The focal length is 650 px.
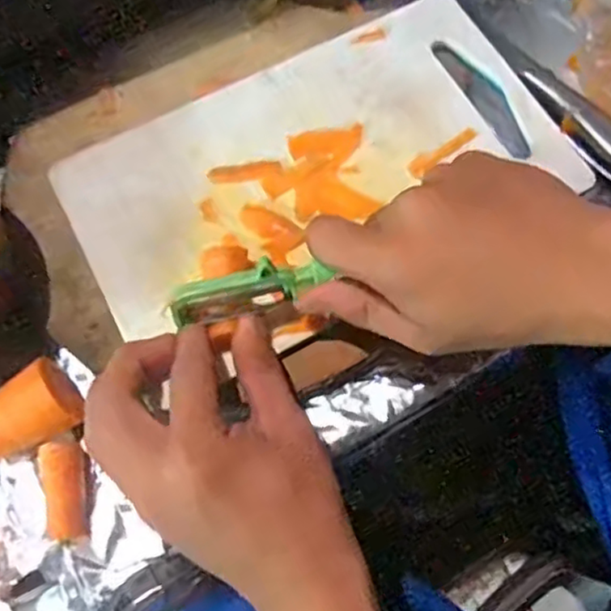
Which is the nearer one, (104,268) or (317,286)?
(317,286)

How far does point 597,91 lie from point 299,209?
0.183m

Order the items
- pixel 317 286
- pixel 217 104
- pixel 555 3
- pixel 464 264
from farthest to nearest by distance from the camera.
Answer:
1. pixel 555 3
2. pixel 217 104
3. pixel 317 286
4. pixel 464 264

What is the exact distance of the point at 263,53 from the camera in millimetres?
370

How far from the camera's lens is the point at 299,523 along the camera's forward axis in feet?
0.809

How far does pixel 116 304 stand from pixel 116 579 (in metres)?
0.124

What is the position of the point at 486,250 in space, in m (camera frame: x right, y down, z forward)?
(0.069, -0.021, 0.243)

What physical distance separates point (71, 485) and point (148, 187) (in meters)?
0.150

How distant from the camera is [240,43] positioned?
14.83 inches

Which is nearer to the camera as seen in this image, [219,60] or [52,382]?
[52,382]

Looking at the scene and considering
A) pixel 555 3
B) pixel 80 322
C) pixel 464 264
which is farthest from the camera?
pixel 555 3

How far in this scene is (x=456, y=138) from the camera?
1.092ft

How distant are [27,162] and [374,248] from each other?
202mm

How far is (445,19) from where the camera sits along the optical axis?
367mm

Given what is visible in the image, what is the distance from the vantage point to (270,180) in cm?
33.4

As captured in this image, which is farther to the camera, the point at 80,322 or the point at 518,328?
the point at 80,322

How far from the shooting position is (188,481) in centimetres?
24.0

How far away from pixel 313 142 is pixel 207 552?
0.668 ft

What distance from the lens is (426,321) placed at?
26.3 cm

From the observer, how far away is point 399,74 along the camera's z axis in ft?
1.157

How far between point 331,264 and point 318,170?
0.083 meters

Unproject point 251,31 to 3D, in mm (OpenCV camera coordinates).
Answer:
(-31, -159, 380)

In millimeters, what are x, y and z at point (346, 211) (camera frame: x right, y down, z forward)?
(21, -47, 321)
